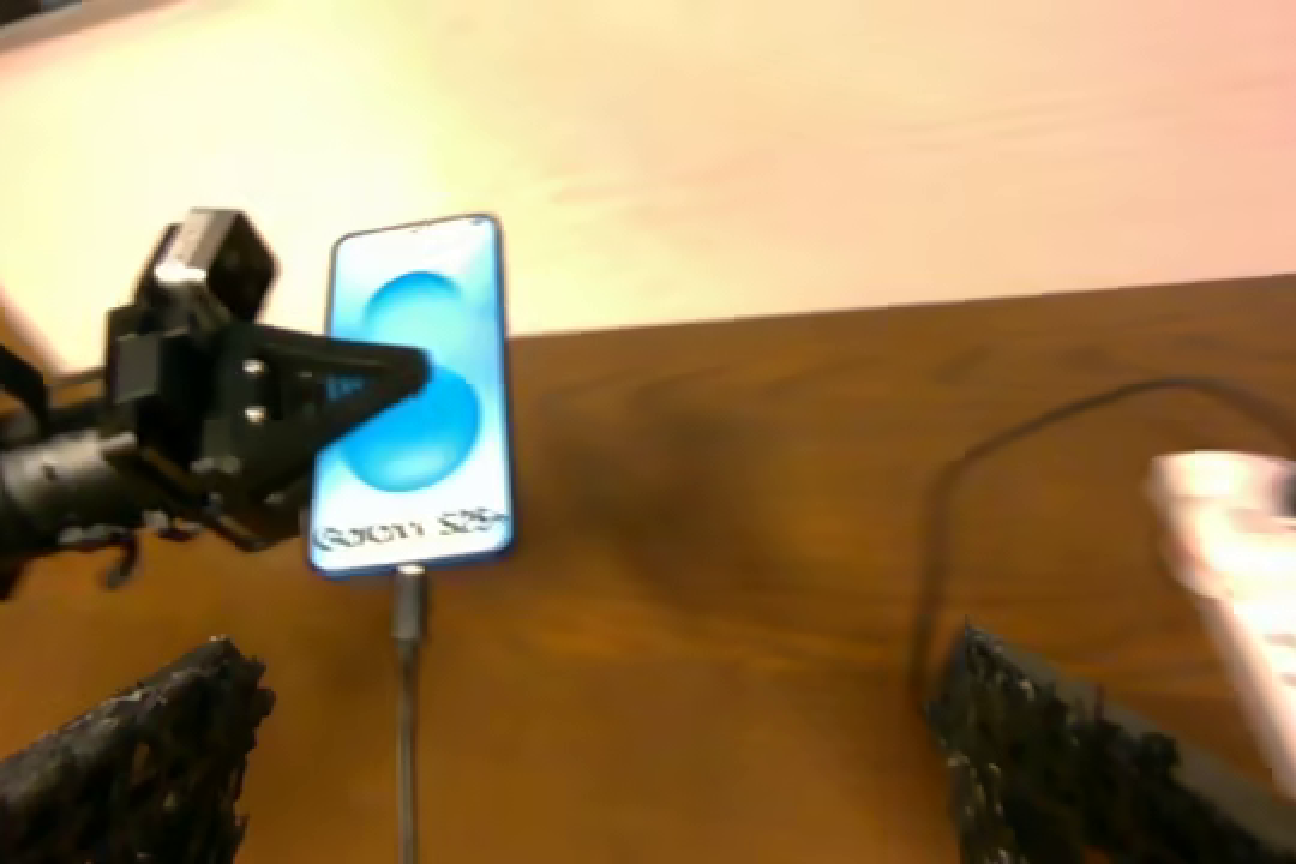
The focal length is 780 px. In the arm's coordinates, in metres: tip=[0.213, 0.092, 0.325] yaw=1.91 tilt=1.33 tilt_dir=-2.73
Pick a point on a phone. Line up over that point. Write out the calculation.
Phone: at (414, 476)
Spot straight below the gripper: below the picture
Gap right in the picture ≈ -0.086 m
Gap up in the picture ≈ 0.158 m
Picture right, in the arm's axes = (cos(yaw), sin(yaw)) = (cos(1.91), sin(1.91)) = (-0.333, 0.943)
Picture up, in the arm's axes = (-sin(yaw), cos(yaw)) = (-0.943, -0.333)
Move = gap right × picture right + gap up × picture up = -0.086 × (-0.333, 0.943) + 0.158 × (-0.943, -0.333) = (-0.120, -0.134) m
New position = tip + move = (0.213, 0.092) + (-0.120, -0.134) = (0.093, -0.042) m
Length of the move = √((-0.120)² + (-0.134)²) = 0.180 m
Lined up to begin with (within 0.02 m)? 0.180 ≥ 0.02, so no
